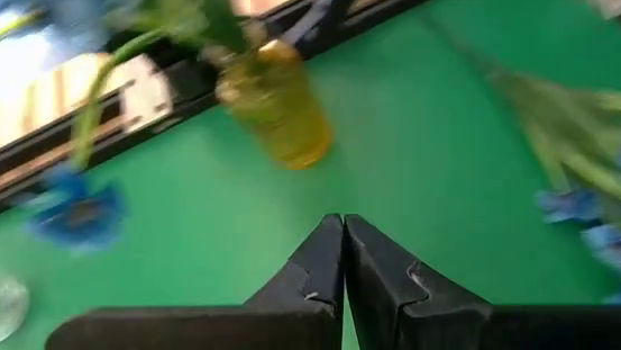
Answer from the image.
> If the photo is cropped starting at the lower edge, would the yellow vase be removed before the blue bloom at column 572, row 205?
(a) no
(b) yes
(a) no
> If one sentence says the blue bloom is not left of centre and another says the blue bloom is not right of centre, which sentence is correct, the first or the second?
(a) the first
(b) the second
(a) the first
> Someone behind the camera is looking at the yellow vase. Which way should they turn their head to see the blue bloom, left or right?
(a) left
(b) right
(b) right
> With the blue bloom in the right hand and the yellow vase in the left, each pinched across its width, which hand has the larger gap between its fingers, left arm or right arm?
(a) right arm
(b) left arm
(b) left arm
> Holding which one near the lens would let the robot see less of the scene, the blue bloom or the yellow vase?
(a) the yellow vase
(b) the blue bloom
(a) the yellow vase
